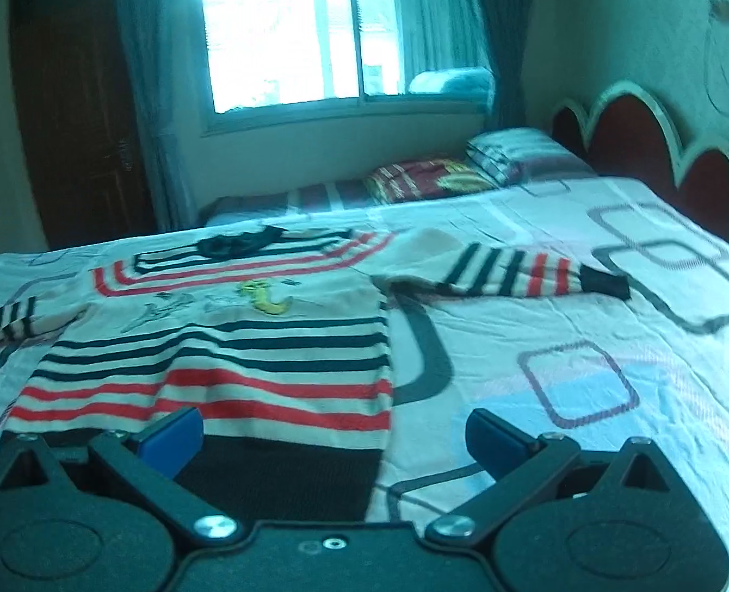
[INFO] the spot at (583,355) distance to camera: 0.37 m
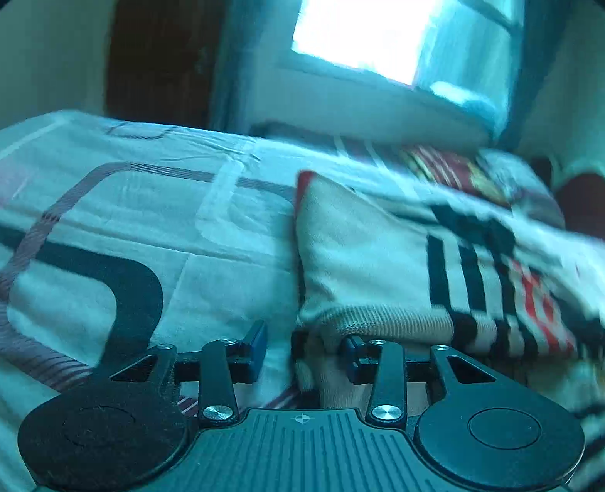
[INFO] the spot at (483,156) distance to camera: 1.59 m
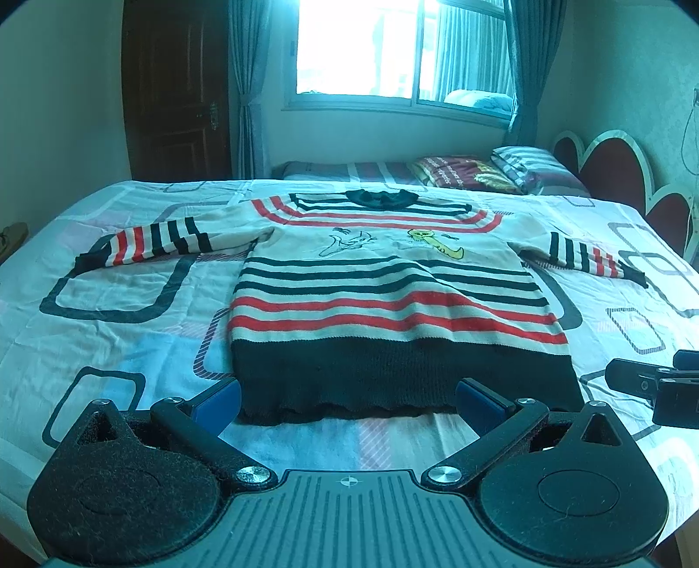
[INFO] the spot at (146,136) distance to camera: 1.73 m
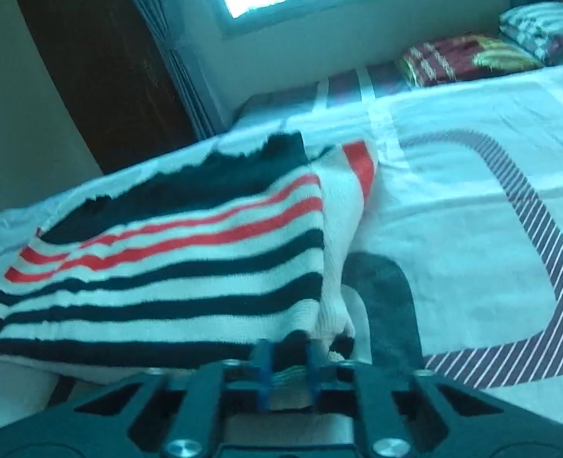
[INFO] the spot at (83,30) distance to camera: 1.64 m
